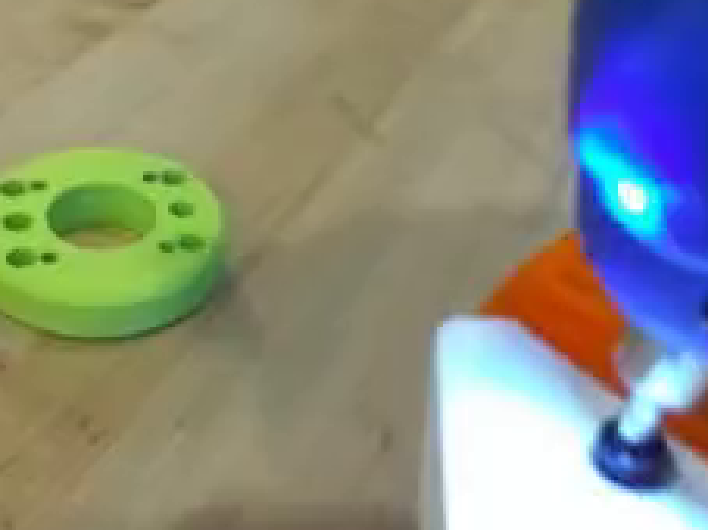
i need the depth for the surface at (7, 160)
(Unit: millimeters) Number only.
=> 466
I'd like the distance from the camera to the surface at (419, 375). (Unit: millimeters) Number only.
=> 401
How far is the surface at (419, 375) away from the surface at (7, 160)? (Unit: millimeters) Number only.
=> 195
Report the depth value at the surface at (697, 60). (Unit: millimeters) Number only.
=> 87
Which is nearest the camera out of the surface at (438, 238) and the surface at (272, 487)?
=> surface at (272, 487)
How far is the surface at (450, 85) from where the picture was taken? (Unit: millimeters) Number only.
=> 560
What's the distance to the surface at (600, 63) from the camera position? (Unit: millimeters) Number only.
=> 95
